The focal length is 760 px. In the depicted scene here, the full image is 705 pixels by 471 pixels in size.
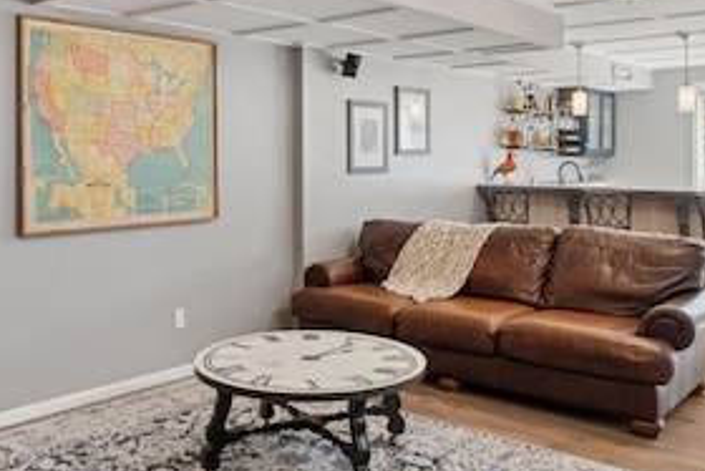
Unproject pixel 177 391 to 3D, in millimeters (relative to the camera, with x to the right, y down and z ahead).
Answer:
(-1026, 896, 4471)

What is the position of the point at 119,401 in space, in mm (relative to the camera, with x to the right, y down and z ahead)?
(-1308, 917, 4281)

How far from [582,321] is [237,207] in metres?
2.25

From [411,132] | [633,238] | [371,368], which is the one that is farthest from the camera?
[411,132]

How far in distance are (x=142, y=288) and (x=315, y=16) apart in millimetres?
1886

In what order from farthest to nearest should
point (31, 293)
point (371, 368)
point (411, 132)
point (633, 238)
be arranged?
point (411, 132), point (633, 238), point (31, 293), point (371, 368)

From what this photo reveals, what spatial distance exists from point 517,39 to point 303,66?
1463 millimetres

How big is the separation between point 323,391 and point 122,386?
184 cm

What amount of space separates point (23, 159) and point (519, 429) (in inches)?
114

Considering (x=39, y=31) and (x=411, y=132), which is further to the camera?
(x=411, y=132)

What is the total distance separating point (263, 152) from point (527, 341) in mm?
2157

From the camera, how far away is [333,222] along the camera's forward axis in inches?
226

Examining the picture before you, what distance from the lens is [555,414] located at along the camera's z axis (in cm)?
424

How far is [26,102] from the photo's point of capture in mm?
3843

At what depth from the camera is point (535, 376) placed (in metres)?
4.25

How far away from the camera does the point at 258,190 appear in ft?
17.0

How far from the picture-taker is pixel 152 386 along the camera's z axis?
457cm

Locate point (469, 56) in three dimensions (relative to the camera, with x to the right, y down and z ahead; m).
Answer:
(0.88, -1.37, 5.78)

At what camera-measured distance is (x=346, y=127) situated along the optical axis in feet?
18.9

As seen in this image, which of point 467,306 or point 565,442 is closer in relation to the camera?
point 565,442

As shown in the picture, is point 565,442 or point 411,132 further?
point 411,132

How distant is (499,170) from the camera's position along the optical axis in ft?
24.9

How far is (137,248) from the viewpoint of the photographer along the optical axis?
4.46 m
